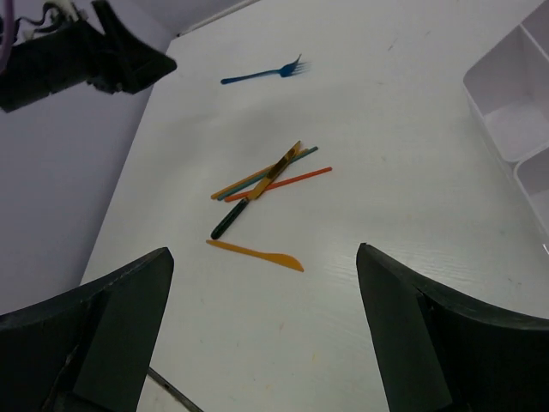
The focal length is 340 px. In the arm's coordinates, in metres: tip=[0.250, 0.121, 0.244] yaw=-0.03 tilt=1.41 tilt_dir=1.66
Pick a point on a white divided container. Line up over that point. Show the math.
White divided container: at (508, 83)
Where the gripper would land: (425, 320)
Gap right in the picture ≈ 0.122 m
Gap up in the picture ≈ 0.173 m
Picture right, in the arm's axes = (cos(yaw), sin(yaw)) = (cos(-0.03), sin(-0.03)) = (1.000, -0.030)
Picture up, in the arm's axes = (-sin(yaw), cos(yaw)) = (0.030, 1.000)
Move = gap right * picture right + gap up * picture up = 0.122 * (1.000, -0.030) + 0.173 * (0.030, 1.000) = (0.127, 0.169) m
New position = tip + move = (0.250, 0.121) + (0.127, 0.169) = (0.377, 0.290) m
Distance to move = sqrt(0.127^2 + 0.169^2) = 0.211 m
Already lined up (within 0.02 m)? 0.211 >= 0.02, so no
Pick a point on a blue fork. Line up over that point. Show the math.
Blue fork: at (296, 68)
Where the gripper would land: (425, 320)
Gap right in the picture ≈ -0.104 m
Gap up in the picture ≈ 0.385 m
Picture right, in the arm's axes = (cos(yaw), sin(yaw)) = (cos(-0.03), sin(-0.03)) = (1.000, -0.030)
Picture up, in the arm's axes = (-sin(yaw), cos(yaw)) = (0.030, 1.000)
Move = gap right * picture right + gap up * picture up = -0.104 * (1.000, -0.030) + 0.385 * (0.030, 1.000) = (-0.092, 0.388) m
New position = tip + move = (0.250, 0.121) + (-0.092, 0.388) = (0.158, 0.509) m
Distance to move = sqrt((-0.092)^2 + 0.388^2) = 0.399 m
Already lined up (within 0.02 m)? 0.399 >= 0.02, so no
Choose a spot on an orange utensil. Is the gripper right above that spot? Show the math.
Orange utensil: at (286, 261)
Where the gripper would land: (425, 320)
Gap right in the picture ≈ -0.148 m
Gap up in the picture ≈ 0.089 m
Picture right, in the arm's axes = (cos(yaw), sin(yaw)) = (cos(-0.03), sin(-0.03)) = (1.000, -0.030)
Picture up, in the arm's axes = (-sin(yaw), cos(yaw)) = (0.030, 1.000)
Move = gap right * picture right + gap up * picture up = -0.148 * (1.000, -0.030) + 0.089 * (0.030, 1.000) = (-0.145, 0.093) m
New position = tip + move = (0.250, 0.121) + (-0.145, 0.093) = (0.105, 0.214) m
Distance to move = sqrt((-0.145)^2 + 0.093^2) = 0.172 m
Lined up (within 0.02 m)? 0.172 >= 0.02, so no
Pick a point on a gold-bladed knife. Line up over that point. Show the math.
Gold-bladed knife: at (277, 169)
Where the gripper would land: (425, 320)
Gap right in the picture ≈ -0.149 m
Gap up in the picture ≈ 0.218 m
Picture right, in the arm's axes = (cos(yaw), sin(yaw)) = (cos(-0.03), sin(-0.03)) = (1.000, -0.030)
Picture up, in the arm's axes = (-sin(yaw), cos(yaw)) = (0.030, 1.000)
Move = gap right * picture right + gap up * picture up = -0.149 * (1.000, -0.030) + 0.218 * (0.030, 1.000) = (-0.142, 0.222) m
New position = tip + move = (0.250, 0.121) + (-0.142, 0.222) = (0.108, 0.343) m
Distance to move = sqrt((-0.142)^2 + 0.222^2) = 0.264 m
Already lined up (within 0.02 m)? 0.264 >= 0.02, so no
